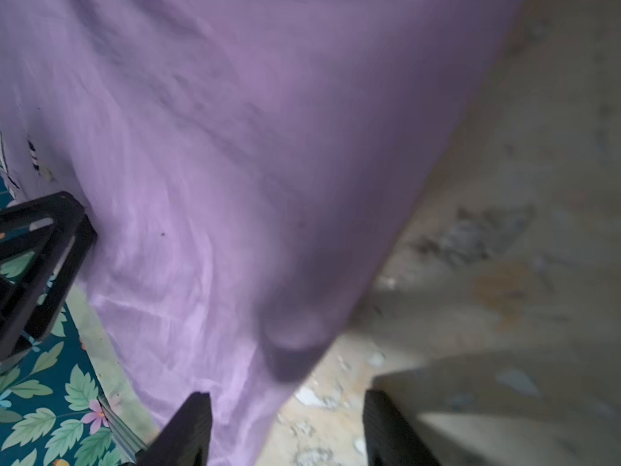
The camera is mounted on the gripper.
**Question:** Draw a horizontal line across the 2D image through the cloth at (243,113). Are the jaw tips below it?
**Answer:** Yes.

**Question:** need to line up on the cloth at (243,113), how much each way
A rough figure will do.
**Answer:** 8mm to the left, 80mm up.

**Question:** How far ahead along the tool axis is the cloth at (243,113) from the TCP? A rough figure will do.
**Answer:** Around 21mm.

